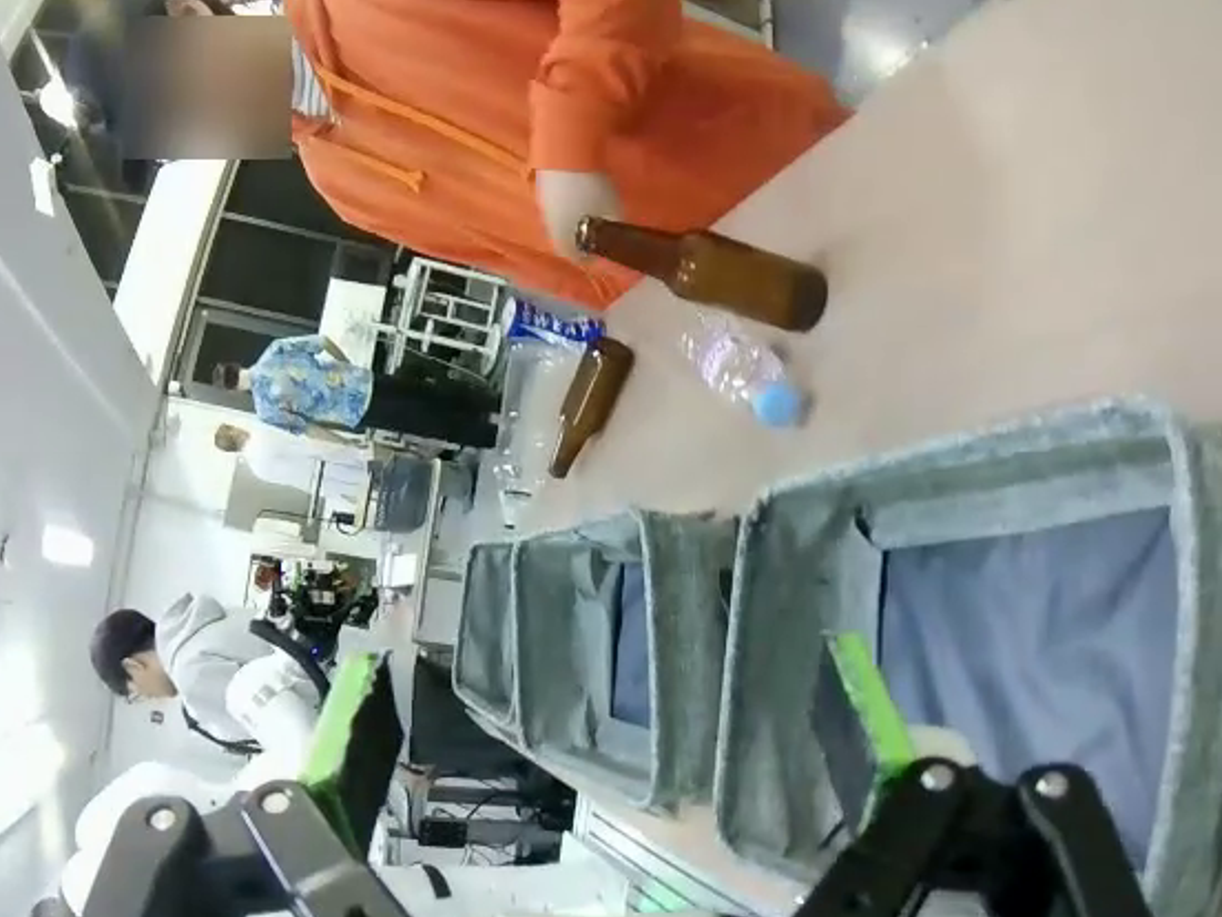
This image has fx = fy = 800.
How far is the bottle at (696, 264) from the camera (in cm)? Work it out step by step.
Physical size ~ 19.2 cm
Edge pixels: (578, 229), (824, 303)
Size in pixels = sqrt((824 - 578)**2 + (303 - 229)**2) = 257 px
Distance = focal length * physical size / size in pixels = 800 * 19.2 / 257 = 59.8 cm
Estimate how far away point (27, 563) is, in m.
3.330
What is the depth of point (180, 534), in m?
5.201
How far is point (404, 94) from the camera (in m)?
0.800
